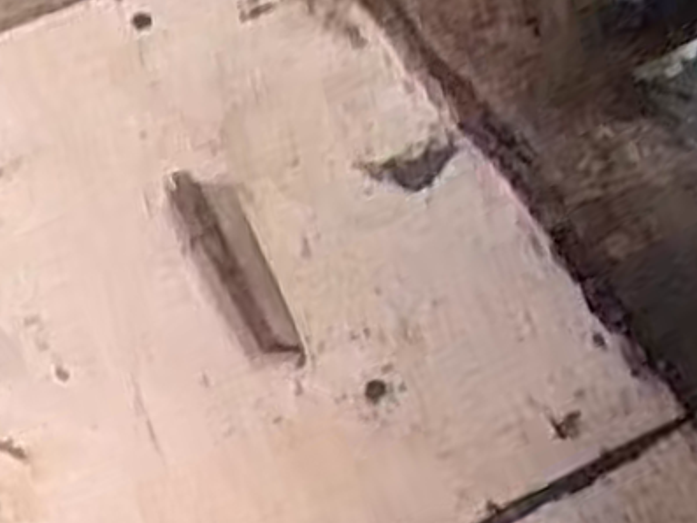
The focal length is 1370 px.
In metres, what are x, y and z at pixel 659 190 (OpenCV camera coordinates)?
(0.164, -0.038, 0.751)

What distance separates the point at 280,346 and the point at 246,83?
177 mm

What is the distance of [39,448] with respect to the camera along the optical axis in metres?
0.669

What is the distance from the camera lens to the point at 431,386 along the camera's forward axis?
0.705 metres

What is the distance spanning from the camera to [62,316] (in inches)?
27.82

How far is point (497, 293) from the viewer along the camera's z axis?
738mm

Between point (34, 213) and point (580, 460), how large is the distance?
0.316 metres

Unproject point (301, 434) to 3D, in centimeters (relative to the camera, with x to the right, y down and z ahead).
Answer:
(-2.4, 8.6, 68.3)

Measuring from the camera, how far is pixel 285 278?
2.393 feet

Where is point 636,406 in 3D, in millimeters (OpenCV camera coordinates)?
(142, 72, 703)

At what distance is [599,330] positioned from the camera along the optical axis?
2.393 feet

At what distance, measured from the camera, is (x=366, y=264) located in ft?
2.425

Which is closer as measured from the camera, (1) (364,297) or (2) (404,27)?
(1) (364,297)

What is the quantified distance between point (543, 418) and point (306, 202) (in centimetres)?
17.3

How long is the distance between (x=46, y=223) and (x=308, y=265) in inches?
5.72

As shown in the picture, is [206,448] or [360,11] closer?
[206,448]

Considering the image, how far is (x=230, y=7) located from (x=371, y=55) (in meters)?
0.092

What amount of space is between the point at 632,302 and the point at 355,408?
0.159 meters

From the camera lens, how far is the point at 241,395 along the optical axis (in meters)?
0.692

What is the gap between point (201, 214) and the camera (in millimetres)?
734
